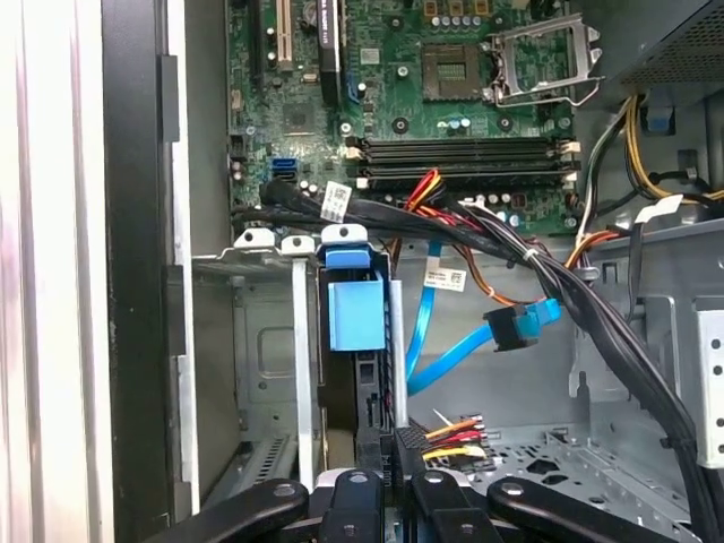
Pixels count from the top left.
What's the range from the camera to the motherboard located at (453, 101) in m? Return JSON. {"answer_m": 0.319}
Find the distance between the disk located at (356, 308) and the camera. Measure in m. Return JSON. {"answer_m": 0.172}
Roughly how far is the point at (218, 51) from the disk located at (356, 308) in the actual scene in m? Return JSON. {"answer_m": 0.225}
